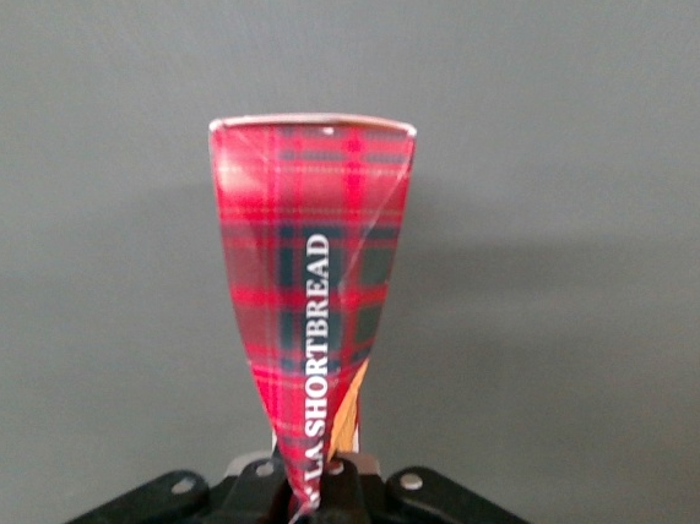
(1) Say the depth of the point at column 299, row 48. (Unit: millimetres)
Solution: 257
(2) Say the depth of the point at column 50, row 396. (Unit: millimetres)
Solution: 306
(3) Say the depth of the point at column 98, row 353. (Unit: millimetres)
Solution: 299
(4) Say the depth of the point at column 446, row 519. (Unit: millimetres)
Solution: 93
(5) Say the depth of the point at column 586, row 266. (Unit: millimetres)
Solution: 289
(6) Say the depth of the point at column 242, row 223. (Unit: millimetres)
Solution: 100
